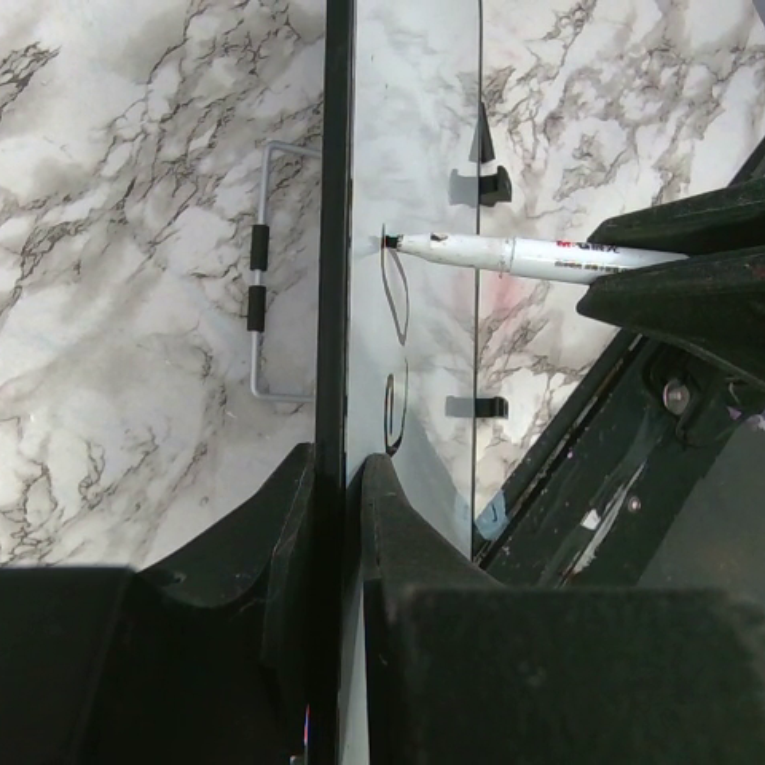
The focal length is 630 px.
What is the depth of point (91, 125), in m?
0.331
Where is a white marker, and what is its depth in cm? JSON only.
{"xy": [555, 262], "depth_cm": 15.2}
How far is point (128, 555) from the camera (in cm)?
33.3
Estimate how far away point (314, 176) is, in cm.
38.6
